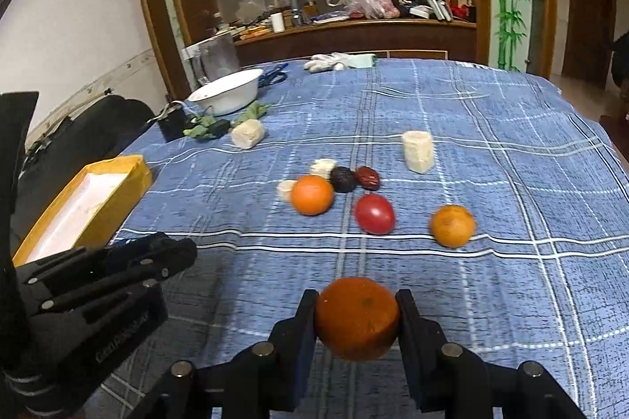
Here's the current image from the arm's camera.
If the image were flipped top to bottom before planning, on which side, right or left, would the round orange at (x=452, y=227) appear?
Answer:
right
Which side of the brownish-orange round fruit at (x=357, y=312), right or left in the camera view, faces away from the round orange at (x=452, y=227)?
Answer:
left
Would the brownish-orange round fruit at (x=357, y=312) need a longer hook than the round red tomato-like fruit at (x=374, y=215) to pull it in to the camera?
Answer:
no
